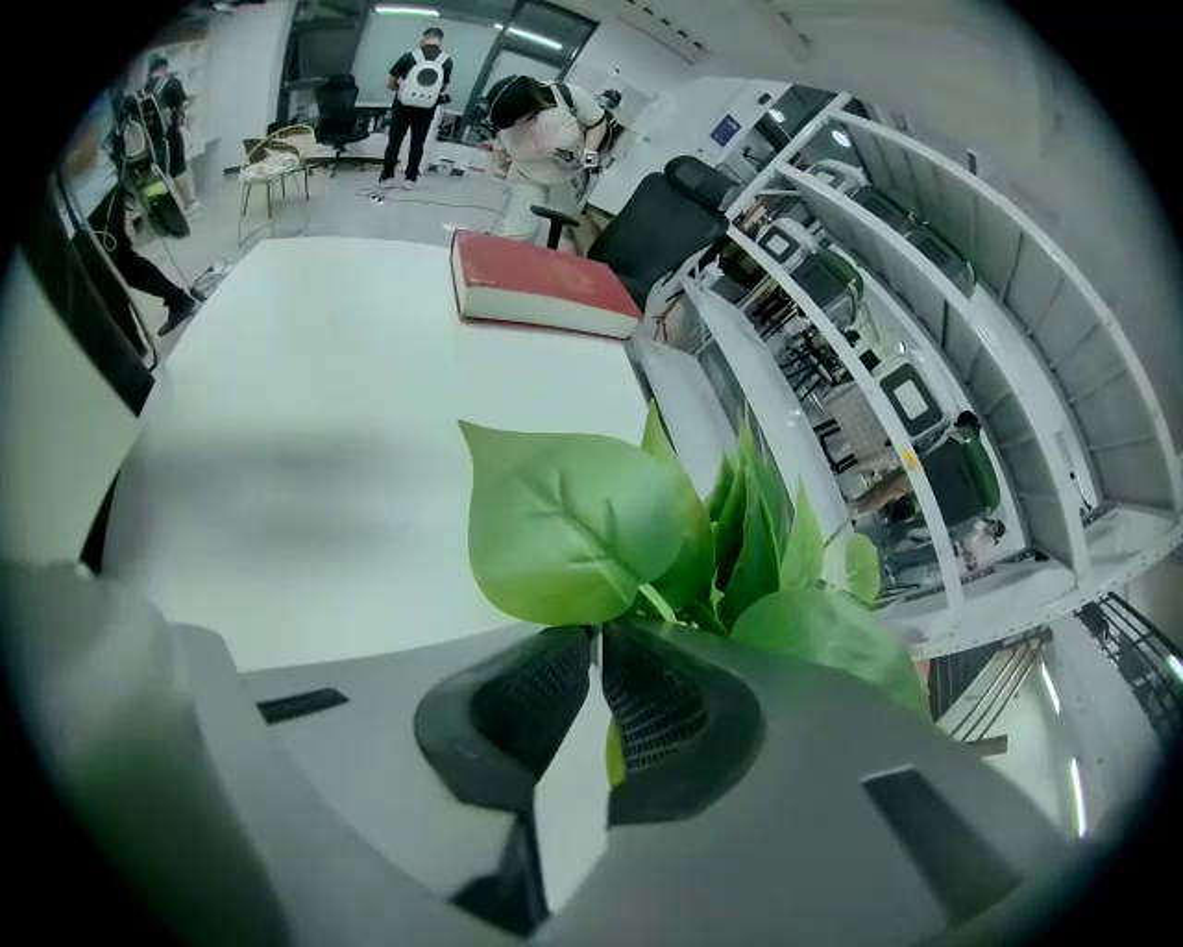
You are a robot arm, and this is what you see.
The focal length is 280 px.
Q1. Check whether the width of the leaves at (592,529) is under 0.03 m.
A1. no

